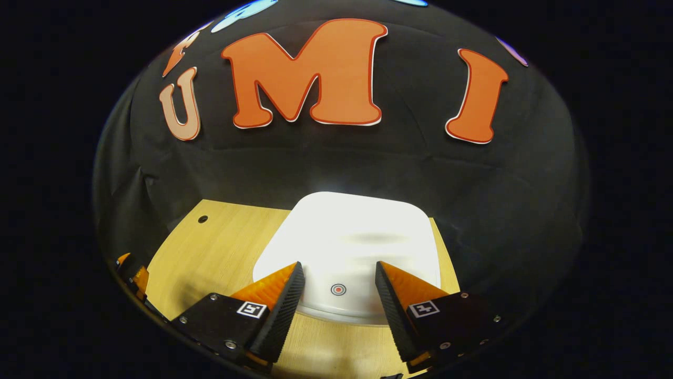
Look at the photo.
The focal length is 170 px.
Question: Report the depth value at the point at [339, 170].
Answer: 42.6 centimeters

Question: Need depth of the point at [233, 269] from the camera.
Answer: 37.5 centimeters

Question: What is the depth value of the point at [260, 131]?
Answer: 34.7 centimeters

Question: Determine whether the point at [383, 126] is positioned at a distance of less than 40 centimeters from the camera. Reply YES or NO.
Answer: YES

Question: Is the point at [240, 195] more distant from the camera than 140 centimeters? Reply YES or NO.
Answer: NO

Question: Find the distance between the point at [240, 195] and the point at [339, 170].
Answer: 42.6 centimeters

